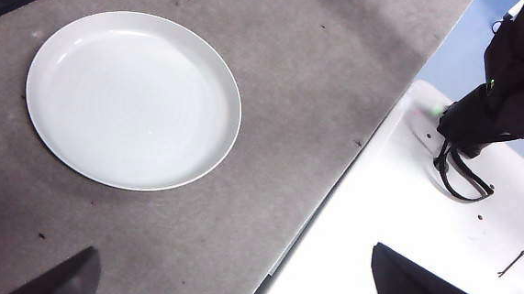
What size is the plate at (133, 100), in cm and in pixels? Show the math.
Physical span ≈ 18.7 cm
Edge pixels: (27, 101), (239, 101)
Apparent span = 239 - 27 = 212 px
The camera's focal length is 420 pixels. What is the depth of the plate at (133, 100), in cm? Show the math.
Depth = focal length · physical span / apparent span = 420 · 18.7 / 212 = 37.0 cm
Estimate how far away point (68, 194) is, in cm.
33.5
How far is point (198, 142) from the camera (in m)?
0.390
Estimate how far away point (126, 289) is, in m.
0.319
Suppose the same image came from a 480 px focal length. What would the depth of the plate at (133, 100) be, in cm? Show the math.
Depth = focal length · physical span / apparent span = 480 · 18.7 / 212 = 42.3 cm
